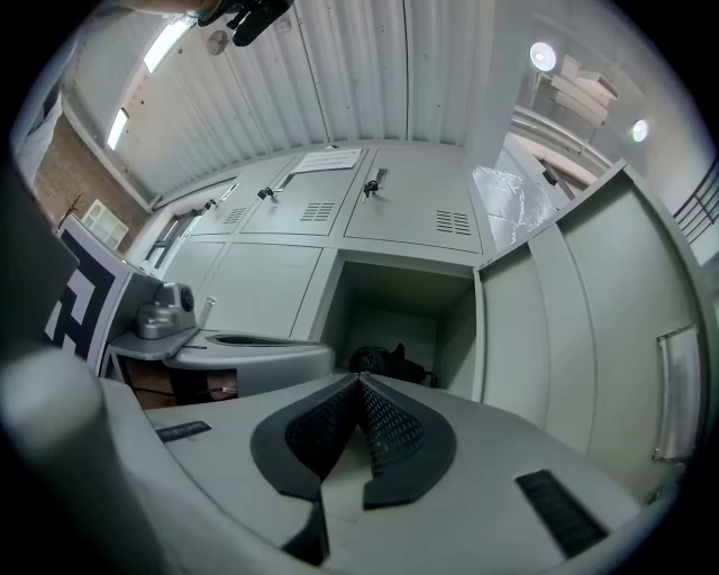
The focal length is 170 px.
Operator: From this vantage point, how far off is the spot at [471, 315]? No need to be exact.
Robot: The depth is 33 centimeters.
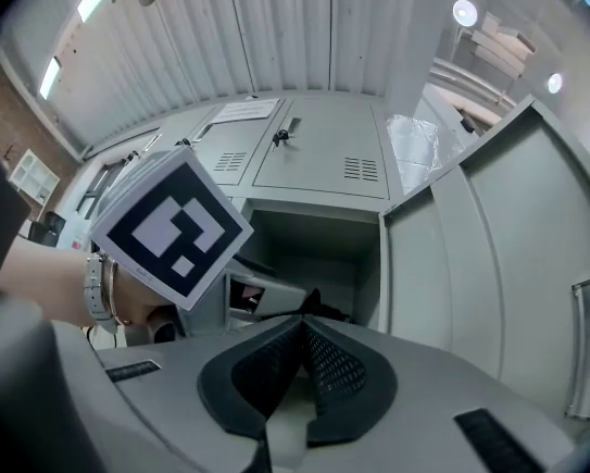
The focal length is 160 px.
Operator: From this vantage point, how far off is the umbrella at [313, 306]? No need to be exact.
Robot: The depth is 40 centimeters.
